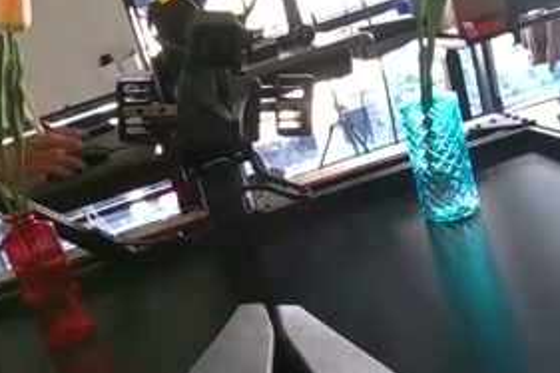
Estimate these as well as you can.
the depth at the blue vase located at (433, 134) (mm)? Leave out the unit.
600

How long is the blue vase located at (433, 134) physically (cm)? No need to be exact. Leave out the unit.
10

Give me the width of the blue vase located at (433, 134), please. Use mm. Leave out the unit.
50

